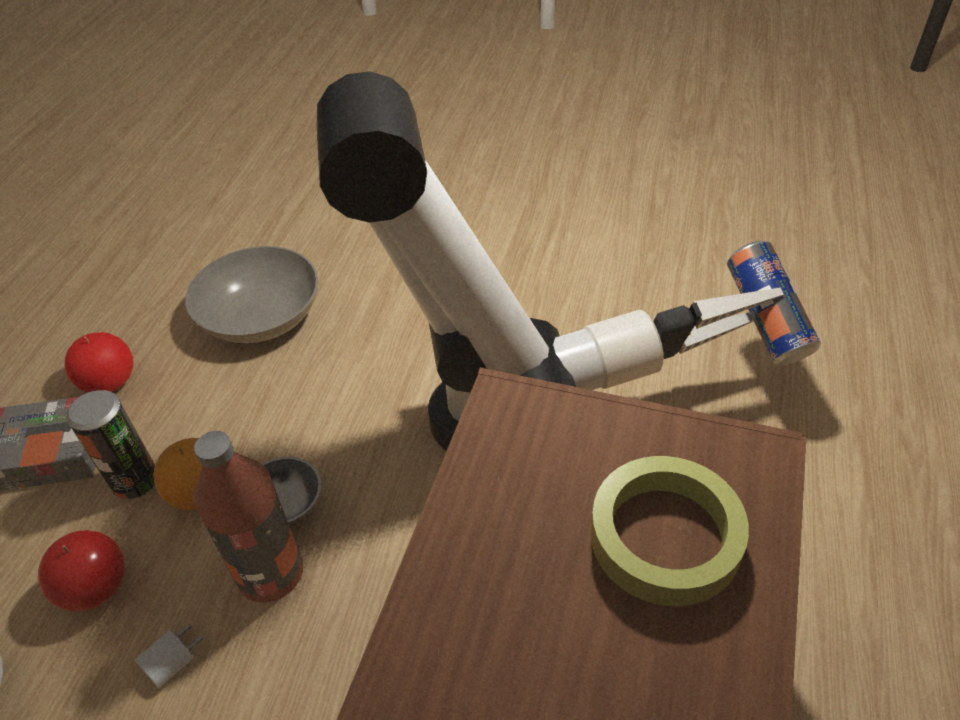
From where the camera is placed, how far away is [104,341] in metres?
1.008

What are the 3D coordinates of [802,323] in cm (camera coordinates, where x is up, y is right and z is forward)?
(3.9, 34.4, 88.3)

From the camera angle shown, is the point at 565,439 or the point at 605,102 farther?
the point at 605,102

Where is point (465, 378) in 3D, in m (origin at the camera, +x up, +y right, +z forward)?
(-0.019, -0.015, 0.857)

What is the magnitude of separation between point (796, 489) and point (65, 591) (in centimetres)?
66.9

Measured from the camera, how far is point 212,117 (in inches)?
58.48

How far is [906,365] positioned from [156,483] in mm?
893

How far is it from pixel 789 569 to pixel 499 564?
0.193 m

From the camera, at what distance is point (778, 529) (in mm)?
571

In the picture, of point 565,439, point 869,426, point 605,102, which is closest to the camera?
point 565,439

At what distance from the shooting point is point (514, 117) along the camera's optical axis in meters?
1.447

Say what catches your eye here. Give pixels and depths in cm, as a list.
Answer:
- bottle [246,520]: 73.5 cm
- can [112,443]: 86.0 cm

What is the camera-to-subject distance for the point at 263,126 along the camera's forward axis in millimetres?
1458

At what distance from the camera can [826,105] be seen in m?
1.436

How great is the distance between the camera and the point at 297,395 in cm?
102.8

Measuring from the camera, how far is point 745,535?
0.542 meters

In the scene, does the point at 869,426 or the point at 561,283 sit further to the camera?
the point at 561,283

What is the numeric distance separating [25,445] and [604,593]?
72.1 centimetres
